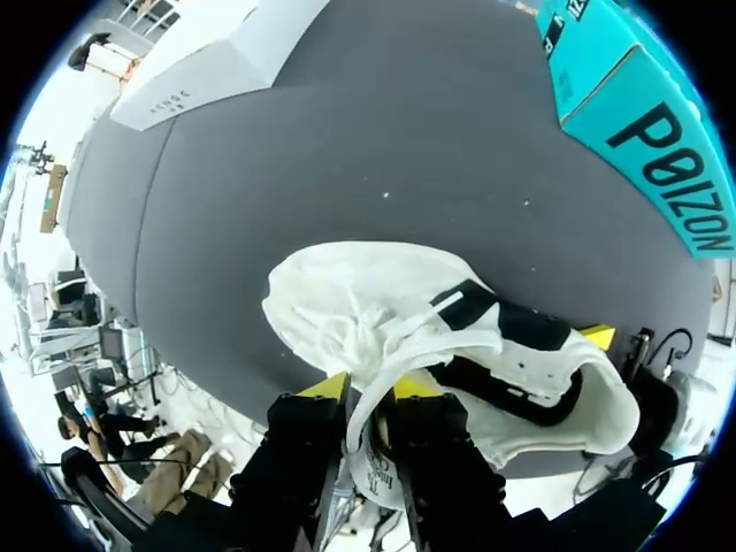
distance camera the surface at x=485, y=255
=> The depth is 179mm.
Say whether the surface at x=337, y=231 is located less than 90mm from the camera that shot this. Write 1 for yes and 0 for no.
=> 0
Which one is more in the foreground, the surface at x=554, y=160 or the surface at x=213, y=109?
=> It's the surface at x=554, y=160.
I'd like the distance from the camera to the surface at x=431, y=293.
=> I'd estimate 136mm.
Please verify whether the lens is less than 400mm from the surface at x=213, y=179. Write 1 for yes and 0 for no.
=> 1
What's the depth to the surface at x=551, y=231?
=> Maybe 167mm.
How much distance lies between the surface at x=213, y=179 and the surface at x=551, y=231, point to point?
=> Estimated: 350mm.
